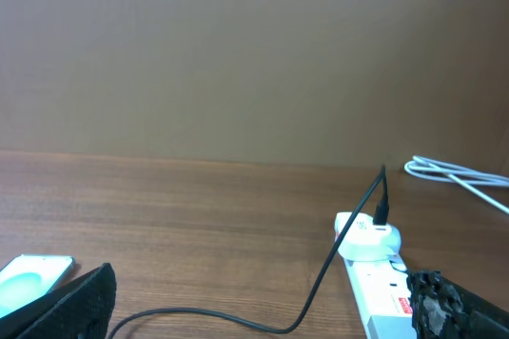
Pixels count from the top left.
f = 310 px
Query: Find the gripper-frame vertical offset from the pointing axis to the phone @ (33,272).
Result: Move 162 millimetres down.
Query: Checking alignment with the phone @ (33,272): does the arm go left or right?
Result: Left, judging by the image.
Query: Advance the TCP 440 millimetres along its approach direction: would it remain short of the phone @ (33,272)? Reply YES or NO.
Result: NO
